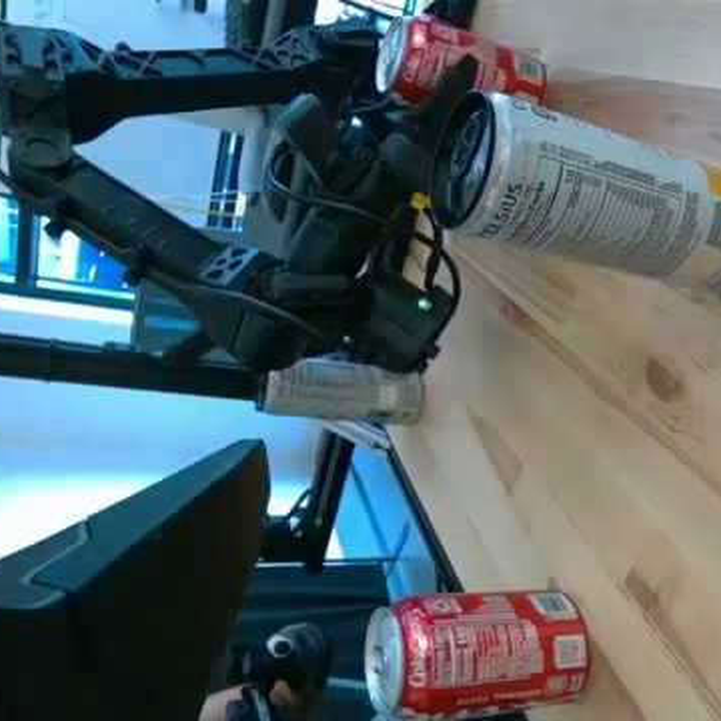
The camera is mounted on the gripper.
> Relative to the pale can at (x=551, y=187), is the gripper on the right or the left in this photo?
left
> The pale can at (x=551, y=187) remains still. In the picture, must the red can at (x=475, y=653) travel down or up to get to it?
up
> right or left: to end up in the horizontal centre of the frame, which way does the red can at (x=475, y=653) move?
left
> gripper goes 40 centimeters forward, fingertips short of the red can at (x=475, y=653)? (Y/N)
N
